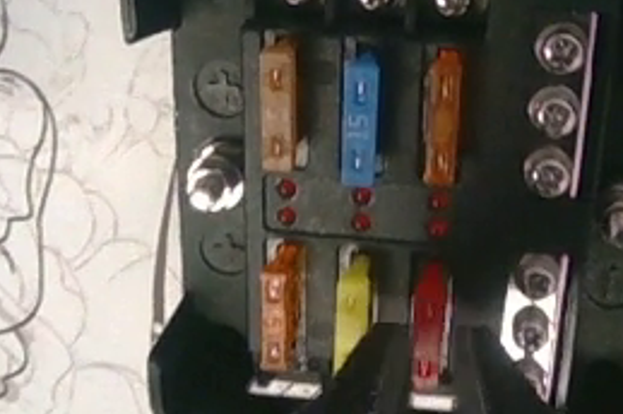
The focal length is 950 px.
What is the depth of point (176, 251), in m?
0.190
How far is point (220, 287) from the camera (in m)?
0.169
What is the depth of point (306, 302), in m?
0.166
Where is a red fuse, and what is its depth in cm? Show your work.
Position in the image: (434, 297)
Edge pixels: (431, 263), (431, 388)
Size in pixels = 388 - 263 = 125 px
Real size ~ 2.2 cm
Depth = focal length * real size / size in pixels = 950 * 2.2 / 125 = 16.7 cm
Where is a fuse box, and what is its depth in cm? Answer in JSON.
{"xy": [429, 128], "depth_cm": 14.7}
